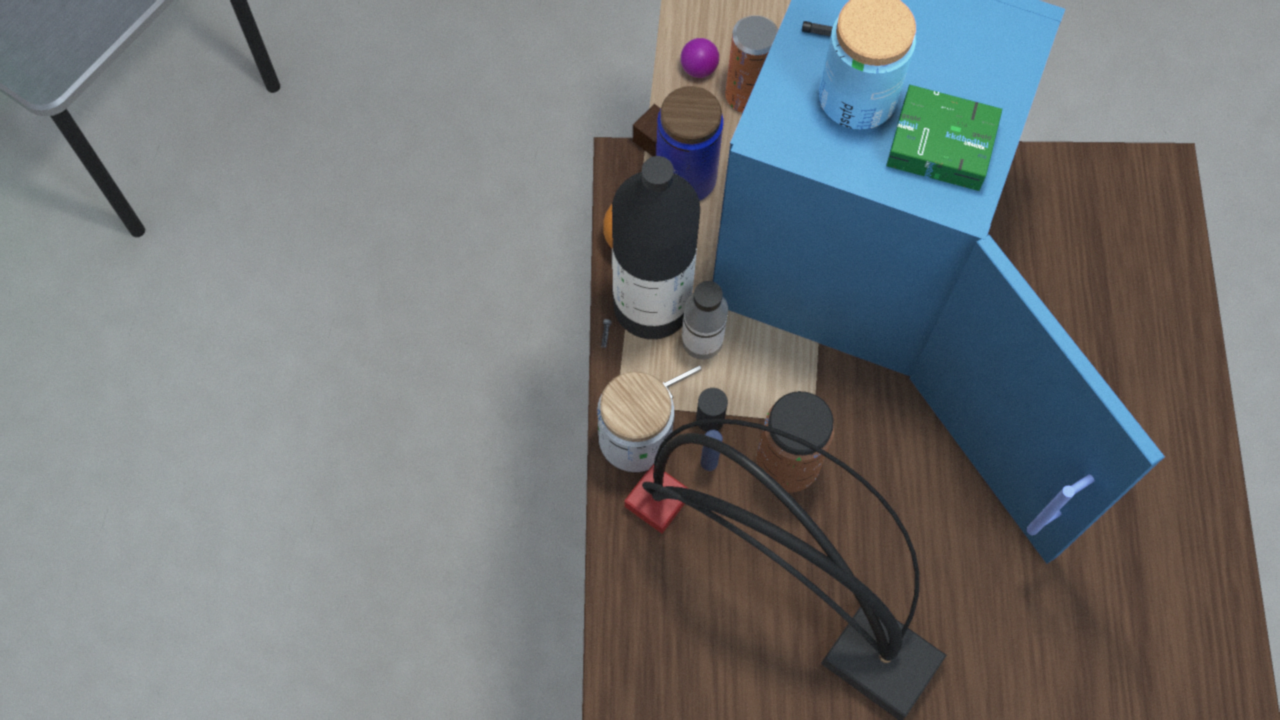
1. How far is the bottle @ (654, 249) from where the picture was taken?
Around 1.47 m.
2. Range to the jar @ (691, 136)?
Around 1.61 m.
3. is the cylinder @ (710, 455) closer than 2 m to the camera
Yes.
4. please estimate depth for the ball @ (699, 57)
Around 1.77 m.
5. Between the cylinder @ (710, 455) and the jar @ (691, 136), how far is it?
Around 0.34 m.
